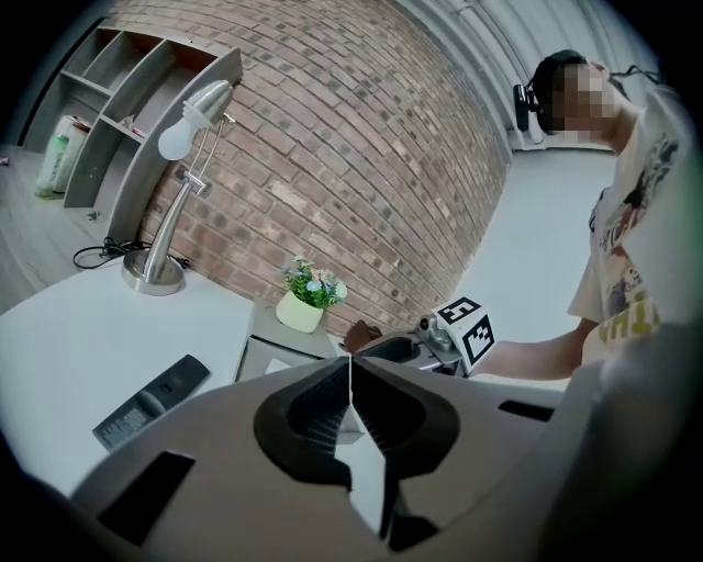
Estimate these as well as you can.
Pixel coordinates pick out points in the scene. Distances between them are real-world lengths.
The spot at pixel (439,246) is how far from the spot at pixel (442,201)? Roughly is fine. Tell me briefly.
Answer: Roughly 221 mm.
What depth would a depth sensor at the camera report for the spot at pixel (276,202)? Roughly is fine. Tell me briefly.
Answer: Depth: 445 mm.
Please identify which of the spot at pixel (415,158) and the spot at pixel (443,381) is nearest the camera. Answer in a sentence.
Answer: That would be the spot at pixel (443,381).
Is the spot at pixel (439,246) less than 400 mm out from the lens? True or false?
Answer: False.
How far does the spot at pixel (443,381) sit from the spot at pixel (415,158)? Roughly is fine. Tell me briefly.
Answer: About 780 mm apart.
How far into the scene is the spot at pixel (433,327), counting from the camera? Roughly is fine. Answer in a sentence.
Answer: Its depth is about 224 mm.
